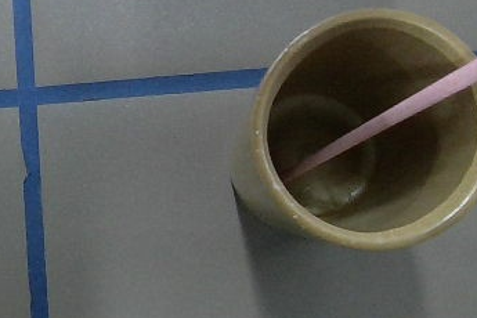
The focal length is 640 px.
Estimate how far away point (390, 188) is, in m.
0.299
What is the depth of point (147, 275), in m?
0.348
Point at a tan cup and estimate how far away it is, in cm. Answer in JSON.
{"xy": [400, 188], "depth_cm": 28.4}
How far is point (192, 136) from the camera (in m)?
0.349
